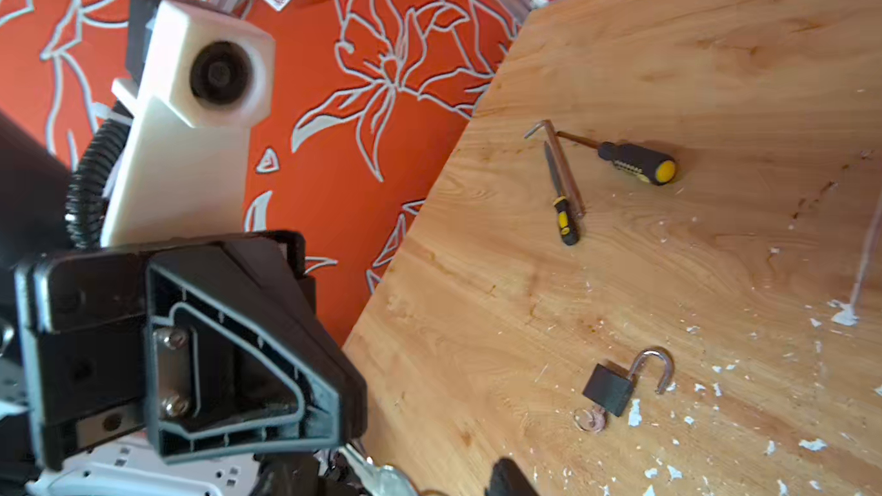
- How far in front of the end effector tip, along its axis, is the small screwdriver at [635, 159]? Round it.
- approximately 34 centimeters
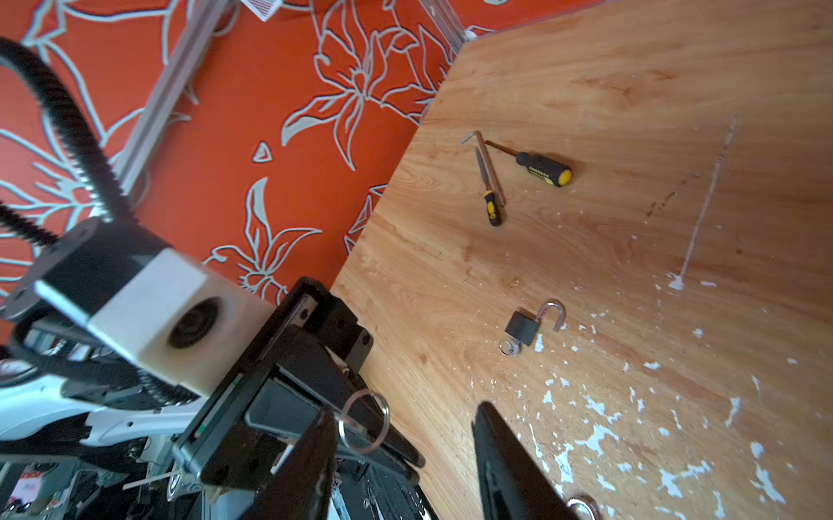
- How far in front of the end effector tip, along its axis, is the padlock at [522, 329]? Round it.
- approximately 21 centimeters
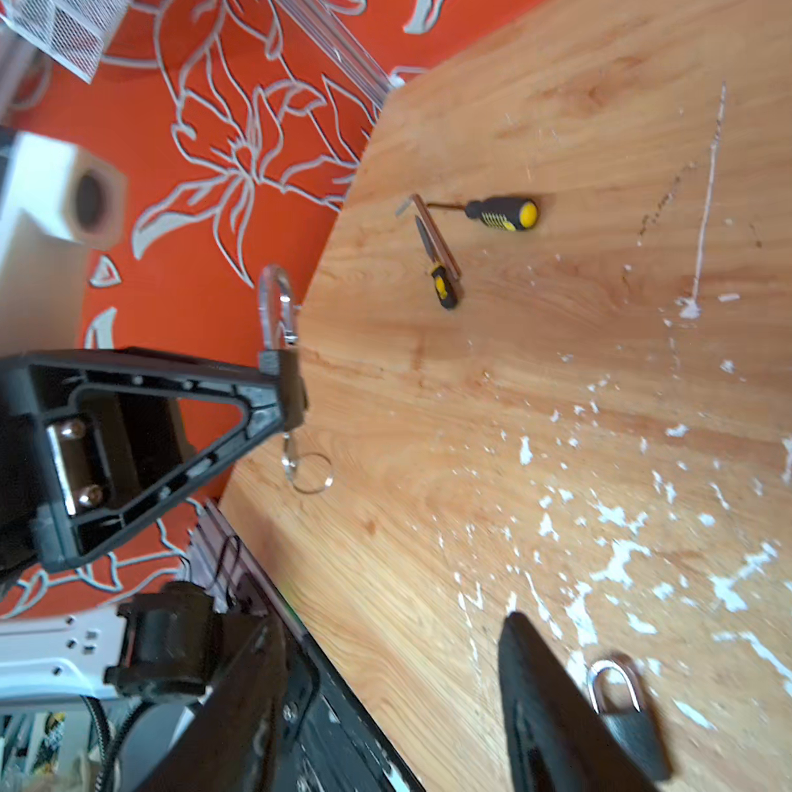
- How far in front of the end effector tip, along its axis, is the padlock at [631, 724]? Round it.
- approximately 7 centimeters
